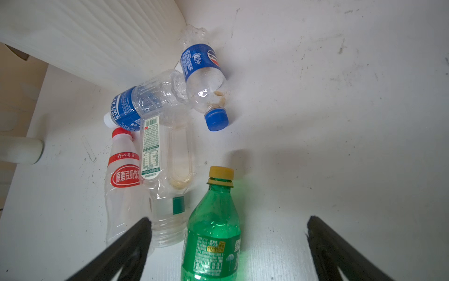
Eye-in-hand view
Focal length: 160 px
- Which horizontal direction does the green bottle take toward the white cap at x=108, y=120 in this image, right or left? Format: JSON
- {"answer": "left"}
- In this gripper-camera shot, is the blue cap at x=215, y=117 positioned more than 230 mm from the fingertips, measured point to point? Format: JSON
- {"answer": false}
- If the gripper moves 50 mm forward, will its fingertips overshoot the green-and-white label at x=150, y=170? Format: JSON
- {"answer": false}
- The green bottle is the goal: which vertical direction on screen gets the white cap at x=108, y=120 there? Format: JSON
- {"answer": "down"}
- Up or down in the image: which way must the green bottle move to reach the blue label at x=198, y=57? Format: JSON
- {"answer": "up"}
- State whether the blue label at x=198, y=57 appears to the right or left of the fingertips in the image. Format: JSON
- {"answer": "left"}
